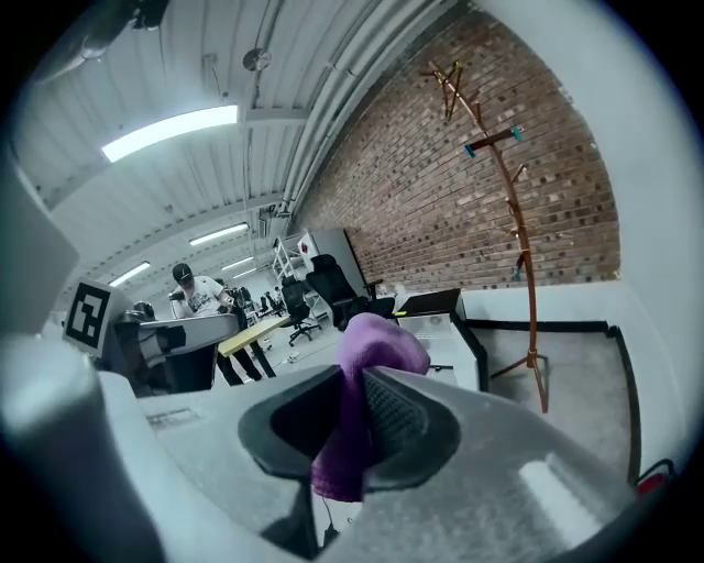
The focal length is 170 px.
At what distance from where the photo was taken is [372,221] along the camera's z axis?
186.3 centimetres

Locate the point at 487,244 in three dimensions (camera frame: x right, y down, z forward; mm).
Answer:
(987, -295, 1009)

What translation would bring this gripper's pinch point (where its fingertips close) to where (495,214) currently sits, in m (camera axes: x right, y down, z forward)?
(0.979, -0.531, 0.777)

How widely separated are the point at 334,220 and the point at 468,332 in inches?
91.49

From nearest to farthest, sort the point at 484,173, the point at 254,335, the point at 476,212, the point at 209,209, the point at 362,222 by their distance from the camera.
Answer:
the point at 484,173 < the point at 476,212 < the point at 254,335 < the point at 362,222 < the point at 209,209

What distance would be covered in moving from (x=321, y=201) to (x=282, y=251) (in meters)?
1.56

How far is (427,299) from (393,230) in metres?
0.87

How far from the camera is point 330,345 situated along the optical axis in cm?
219.6

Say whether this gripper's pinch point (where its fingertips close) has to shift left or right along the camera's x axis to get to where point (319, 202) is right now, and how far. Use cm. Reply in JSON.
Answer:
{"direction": "left", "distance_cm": 56.0}

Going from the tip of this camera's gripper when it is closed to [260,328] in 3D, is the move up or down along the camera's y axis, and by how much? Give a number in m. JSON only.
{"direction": "down", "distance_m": 0.344}

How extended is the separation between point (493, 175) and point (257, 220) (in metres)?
4.41

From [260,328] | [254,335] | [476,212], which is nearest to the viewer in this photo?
[476,212]

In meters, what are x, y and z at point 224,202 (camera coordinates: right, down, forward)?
(-2.325, -1.484, 2.388)

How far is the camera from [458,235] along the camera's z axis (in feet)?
3.84

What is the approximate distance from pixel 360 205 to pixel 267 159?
5.245 ft

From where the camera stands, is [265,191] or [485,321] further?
[265,191]

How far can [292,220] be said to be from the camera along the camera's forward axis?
389.5 cm

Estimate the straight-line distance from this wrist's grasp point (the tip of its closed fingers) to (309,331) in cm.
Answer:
311.3

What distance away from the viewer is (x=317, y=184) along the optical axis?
240.8 centimetres

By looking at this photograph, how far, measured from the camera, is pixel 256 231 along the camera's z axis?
13.510 feet

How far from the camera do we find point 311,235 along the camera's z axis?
2022 mm

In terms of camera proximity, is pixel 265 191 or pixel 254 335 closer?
pixel 254 335

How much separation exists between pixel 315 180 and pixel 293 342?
2772 millimetres

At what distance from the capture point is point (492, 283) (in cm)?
107.8

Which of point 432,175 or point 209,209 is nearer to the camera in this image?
point 432,175

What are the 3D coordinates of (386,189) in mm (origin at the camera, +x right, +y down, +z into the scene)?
(332, -953, 1515)

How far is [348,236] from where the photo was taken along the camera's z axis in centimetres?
235.8
